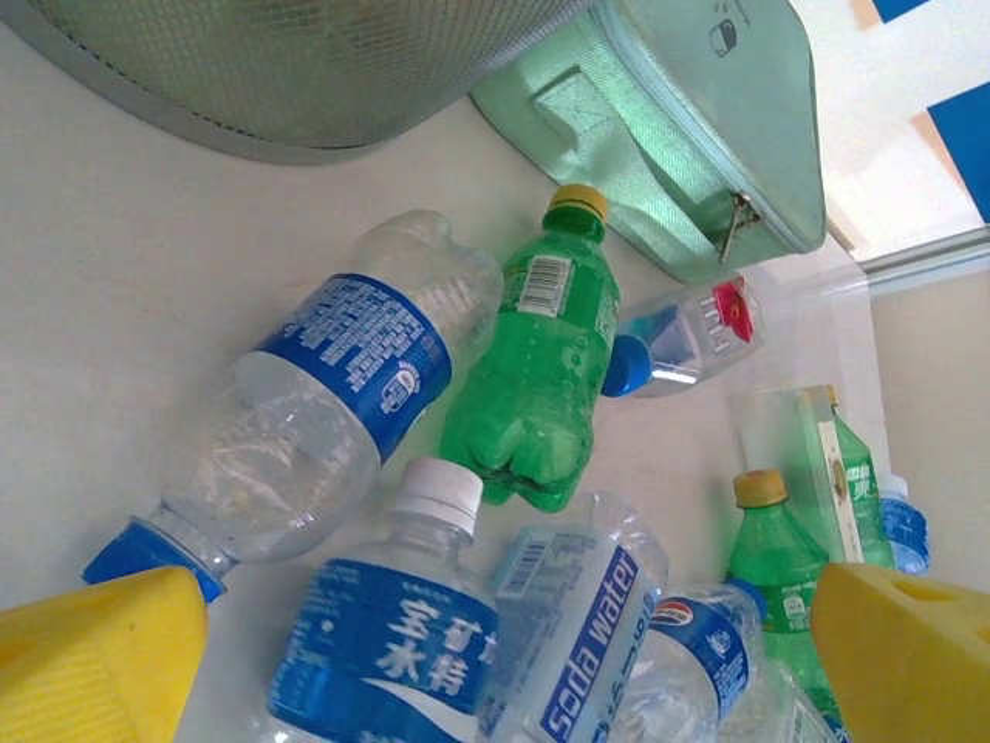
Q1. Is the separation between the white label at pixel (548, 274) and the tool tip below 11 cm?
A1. No

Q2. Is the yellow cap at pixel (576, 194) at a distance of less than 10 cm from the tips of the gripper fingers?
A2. No

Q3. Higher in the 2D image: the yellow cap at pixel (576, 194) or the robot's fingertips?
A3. The yellow cap at pixel (576, 194)

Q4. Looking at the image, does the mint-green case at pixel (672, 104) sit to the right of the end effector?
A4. Yes

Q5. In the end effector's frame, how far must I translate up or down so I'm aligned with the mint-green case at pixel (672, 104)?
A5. Up by 6.1 cm

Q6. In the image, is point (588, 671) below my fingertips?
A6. Yes

